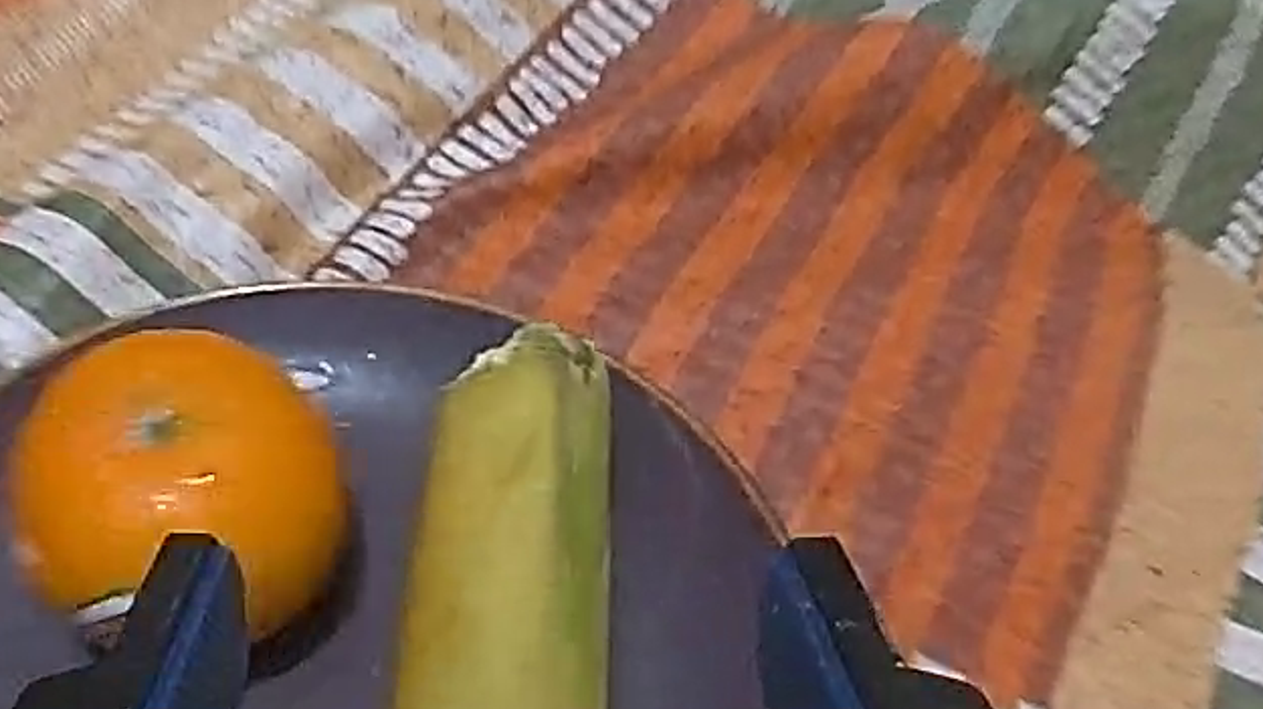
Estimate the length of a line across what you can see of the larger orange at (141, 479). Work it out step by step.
True span ≈ 6.2 cm
Edges: (10, 475), (345, 487)
Span in the image = √((345 - 10)² + (487 - 475)²) = 335 px
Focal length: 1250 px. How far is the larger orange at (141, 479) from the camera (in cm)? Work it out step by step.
Distance = focal length × true span / span in the image = 1250 × 6.2 / 335 = 23.1 cm
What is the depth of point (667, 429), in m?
0.249
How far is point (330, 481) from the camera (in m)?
0.225
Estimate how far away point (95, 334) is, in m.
0.269
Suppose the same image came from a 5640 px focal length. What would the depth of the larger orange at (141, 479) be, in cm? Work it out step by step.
Distance = focal length × true span / span in the image = 5640 × 6.2 / 335 = 104.4 cm
